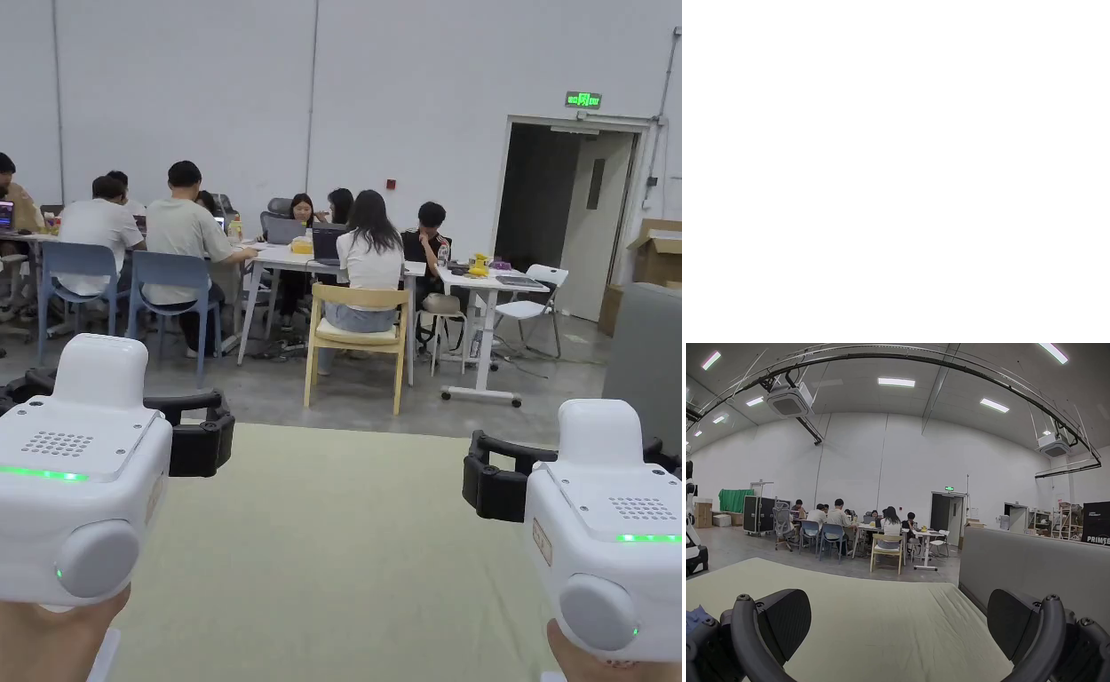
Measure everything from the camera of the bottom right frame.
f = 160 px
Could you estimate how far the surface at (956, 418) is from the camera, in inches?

232.0 inches

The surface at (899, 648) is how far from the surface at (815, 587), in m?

0.732 meters

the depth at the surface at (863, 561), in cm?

339.1 centimeters

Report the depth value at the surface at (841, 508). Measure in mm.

3284 millimeters

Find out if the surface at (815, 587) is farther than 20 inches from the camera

Yes

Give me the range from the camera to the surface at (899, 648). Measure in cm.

49.2 centimeters

